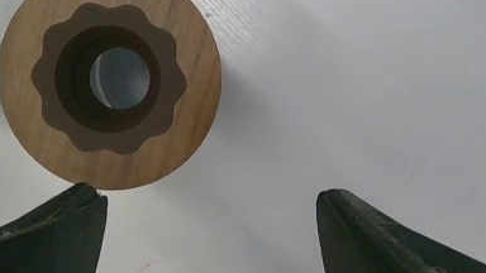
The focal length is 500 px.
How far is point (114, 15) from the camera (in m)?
0.214
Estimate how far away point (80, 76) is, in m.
0.234
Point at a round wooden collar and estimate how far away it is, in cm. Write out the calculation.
Pixel: (93, 9)
Edges: (0, 77), (220, 77)
Size in the image = 220 - 0 = 220 px
Real size: about 9.7 cm
Depth = focal length * real size / size in the image = 500 * 9.7 / 220 = 22.0 cm
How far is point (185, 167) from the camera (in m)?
0.367
